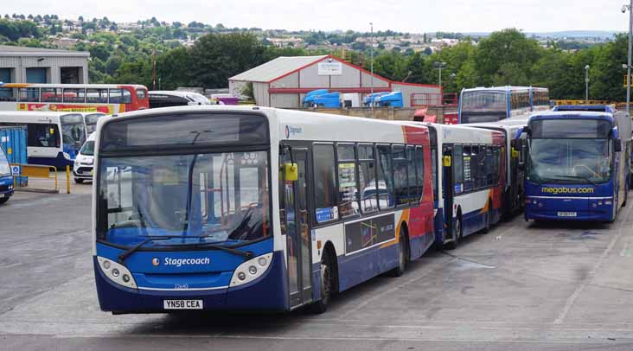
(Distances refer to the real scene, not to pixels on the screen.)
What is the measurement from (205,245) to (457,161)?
12209 millimetres

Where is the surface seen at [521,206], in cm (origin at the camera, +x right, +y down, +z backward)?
(690, 103, -3262)

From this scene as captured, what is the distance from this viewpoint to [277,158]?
11.1 meters

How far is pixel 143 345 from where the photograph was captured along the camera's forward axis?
35.9ft

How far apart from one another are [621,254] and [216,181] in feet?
38.9

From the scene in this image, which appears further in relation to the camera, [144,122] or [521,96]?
[521,96]

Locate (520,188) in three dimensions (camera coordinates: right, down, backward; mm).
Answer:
(6681, 411, -31844)

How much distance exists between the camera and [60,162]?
48125mm

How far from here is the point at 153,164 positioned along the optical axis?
11.1 m

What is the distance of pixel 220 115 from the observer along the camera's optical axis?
1119cm

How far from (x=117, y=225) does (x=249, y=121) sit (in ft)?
6.39

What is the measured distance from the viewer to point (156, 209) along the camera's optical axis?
11.0 meters

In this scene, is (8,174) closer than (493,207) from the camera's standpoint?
No

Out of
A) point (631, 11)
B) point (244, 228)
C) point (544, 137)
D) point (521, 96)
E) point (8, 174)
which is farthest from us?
point (631, 11)

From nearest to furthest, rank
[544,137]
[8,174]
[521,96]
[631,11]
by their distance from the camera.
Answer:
[544,137]
[8,174]
[521,96]
[631,11]

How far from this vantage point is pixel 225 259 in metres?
10.9

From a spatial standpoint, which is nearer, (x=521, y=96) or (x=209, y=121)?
(x=209, y=121)

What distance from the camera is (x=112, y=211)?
1123 centimetres

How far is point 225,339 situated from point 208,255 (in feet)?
3.53

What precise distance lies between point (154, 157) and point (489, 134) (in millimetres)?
17019

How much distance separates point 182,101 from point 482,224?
162ft

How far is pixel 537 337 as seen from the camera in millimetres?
11055

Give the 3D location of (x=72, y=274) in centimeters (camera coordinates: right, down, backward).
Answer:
(-440, 179, -1750)
